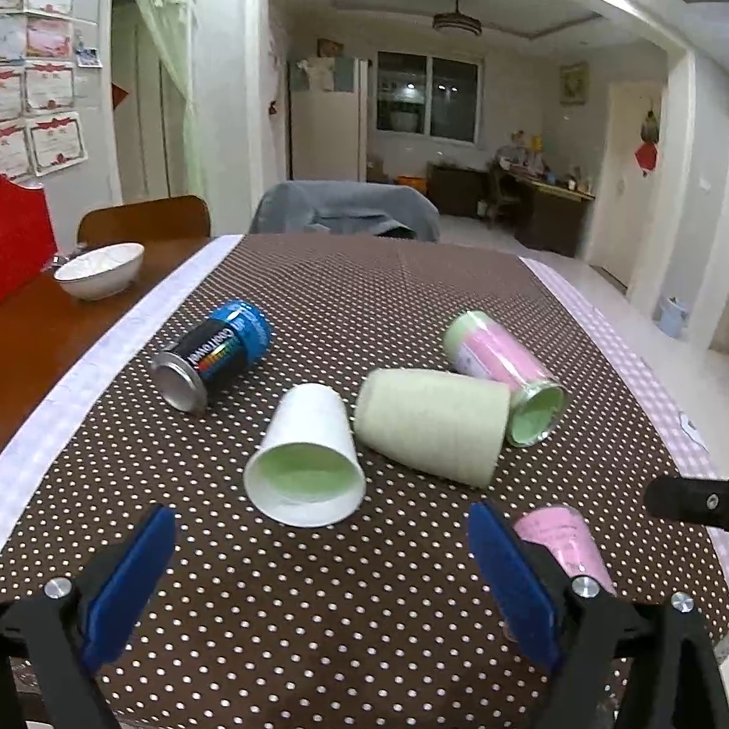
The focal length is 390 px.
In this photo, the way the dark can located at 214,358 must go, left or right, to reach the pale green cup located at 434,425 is right.
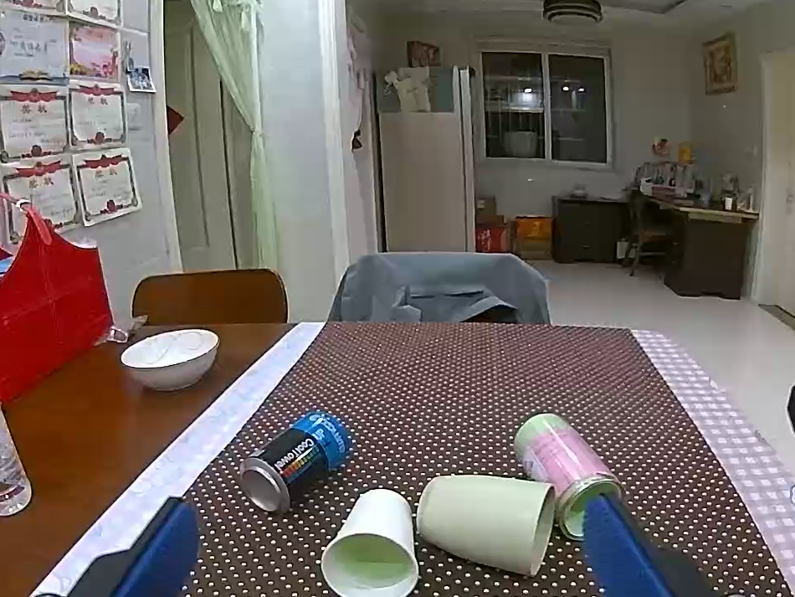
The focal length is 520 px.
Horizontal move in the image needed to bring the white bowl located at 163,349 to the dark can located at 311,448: right.
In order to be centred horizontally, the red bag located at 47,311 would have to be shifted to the right.
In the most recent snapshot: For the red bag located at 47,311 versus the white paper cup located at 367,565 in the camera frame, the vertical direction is up.
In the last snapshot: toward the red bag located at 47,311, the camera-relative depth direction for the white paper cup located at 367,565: farther
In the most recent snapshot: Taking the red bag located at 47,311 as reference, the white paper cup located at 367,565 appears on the right side in the photo.
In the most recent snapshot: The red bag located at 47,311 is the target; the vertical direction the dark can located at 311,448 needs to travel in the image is up.
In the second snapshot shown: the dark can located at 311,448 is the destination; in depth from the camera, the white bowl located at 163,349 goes closer
